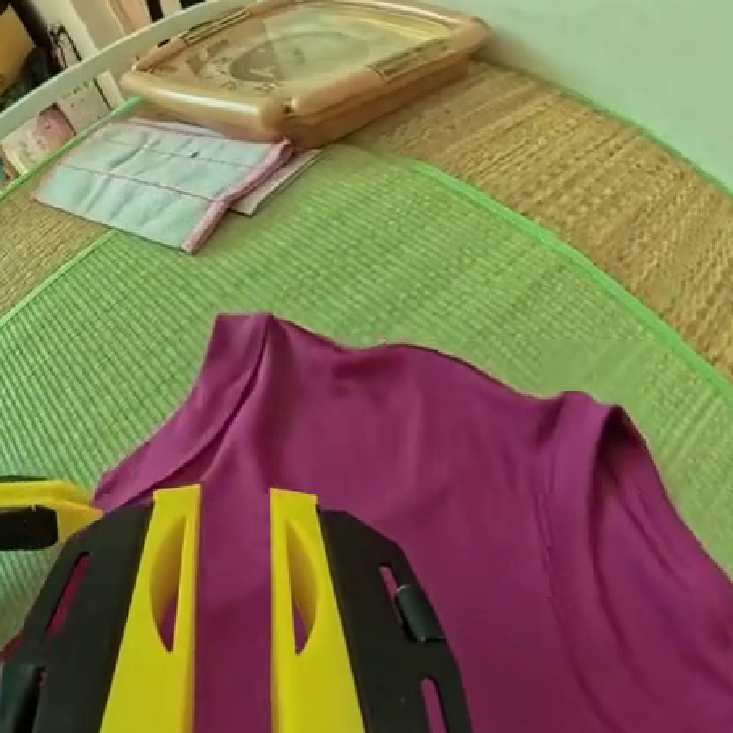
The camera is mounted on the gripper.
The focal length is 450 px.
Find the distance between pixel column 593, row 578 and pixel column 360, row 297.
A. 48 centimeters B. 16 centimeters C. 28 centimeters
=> C
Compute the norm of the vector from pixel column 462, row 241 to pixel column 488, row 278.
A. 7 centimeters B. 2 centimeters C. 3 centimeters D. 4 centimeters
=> D
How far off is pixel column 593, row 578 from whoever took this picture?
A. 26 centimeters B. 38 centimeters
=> A
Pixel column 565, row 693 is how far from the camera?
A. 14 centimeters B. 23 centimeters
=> B
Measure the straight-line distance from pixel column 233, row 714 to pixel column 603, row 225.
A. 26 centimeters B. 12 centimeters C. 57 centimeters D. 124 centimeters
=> C
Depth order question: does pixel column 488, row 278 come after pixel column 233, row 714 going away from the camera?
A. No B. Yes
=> B
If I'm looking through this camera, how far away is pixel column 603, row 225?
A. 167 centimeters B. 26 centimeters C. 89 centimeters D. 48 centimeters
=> D
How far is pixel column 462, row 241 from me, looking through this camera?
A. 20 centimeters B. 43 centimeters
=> B
